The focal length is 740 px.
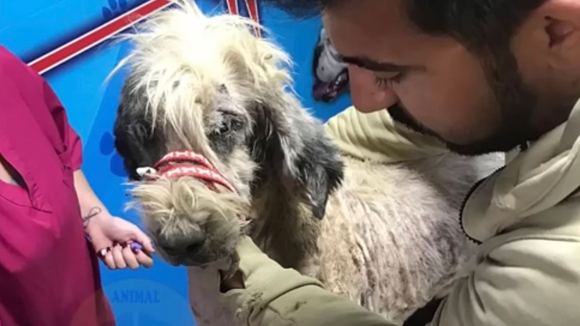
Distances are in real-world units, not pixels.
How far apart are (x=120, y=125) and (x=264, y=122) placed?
0.71ft

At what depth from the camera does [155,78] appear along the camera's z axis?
41.4 inches

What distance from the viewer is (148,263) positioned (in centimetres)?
113

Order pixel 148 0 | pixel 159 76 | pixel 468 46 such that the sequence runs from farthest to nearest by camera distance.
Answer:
pixel 148 0, pixel 159 76, pixel 468 46

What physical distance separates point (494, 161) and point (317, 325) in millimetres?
539

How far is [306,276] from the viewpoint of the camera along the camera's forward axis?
94 cm

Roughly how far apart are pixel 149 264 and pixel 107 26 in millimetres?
689

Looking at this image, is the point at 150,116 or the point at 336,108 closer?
the point at 150,116

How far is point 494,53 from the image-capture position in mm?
608

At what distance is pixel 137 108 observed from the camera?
1.07 metres

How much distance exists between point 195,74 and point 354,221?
373 mm

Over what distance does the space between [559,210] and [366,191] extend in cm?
66

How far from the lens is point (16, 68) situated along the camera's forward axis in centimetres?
109

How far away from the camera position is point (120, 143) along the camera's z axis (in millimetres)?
1114

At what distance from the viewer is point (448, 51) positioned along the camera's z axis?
24.2 inches

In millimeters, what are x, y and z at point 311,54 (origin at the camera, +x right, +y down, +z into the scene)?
(50, -259, 1763)

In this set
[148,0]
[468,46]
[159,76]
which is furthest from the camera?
[148,0]

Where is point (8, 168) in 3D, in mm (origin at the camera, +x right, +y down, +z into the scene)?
(-384, 7, 1002)

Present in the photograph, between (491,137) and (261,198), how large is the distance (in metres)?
0.52

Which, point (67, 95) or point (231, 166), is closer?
point (231, 166)

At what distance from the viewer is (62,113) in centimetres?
119

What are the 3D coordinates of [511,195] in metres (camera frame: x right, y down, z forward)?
(0.19, 0.03, 0.63)

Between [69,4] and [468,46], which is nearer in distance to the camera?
[468,46]
